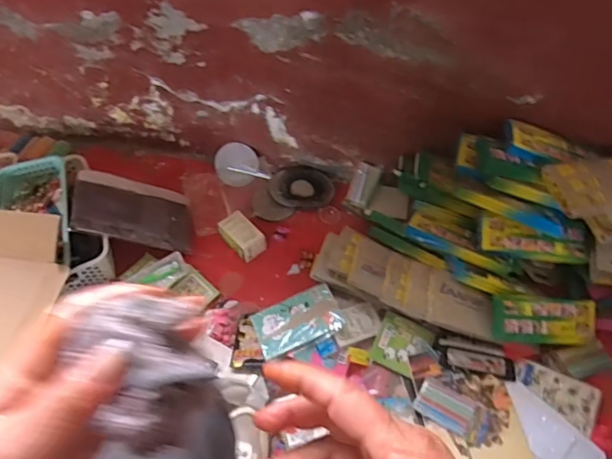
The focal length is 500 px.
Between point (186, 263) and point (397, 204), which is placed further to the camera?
point (397, 204)

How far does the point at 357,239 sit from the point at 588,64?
447 mm

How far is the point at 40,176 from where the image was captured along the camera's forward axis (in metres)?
1.01

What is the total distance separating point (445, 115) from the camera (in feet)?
3.01

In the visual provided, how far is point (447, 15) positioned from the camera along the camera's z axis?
2.436ft

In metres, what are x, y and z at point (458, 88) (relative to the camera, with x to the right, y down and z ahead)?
(0.257, -0.239, 0.850)

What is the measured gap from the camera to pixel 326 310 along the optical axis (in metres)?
0.84

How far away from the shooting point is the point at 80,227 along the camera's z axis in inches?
34.51

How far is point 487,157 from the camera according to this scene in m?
0.81

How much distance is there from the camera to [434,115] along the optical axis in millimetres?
919

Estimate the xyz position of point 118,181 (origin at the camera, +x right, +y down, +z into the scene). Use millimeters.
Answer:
(-368, -95, 987)

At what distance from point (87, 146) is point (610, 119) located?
1.05 m

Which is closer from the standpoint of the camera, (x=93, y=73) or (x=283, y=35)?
(x=283, y=35)

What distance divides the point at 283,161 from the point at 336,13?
1.222 feet

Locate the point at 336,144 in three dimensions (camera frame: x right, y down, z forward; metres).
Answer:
(0.061, -0.171, 1.011)

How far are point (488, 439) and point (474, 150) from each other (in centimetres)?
46.8

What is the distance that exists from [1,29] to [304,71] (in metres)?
0.57

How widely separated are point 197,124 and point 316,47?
0.33 meters

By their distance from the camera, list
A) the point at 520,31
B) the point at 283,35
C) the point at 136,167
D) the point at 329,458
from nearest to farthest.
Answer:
the point at 329,458
the point at 520,31
the point at 283,35
the point at 136,167

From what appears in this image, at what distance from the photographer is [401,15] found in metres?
0.76

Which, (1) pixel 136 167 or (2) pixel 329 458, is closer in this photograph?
(2) pixel 329 458

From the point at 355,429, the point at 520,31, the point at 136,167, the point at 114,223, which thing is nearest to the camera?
the point at 355,429

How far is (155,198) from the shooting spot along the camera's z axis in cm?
100.7
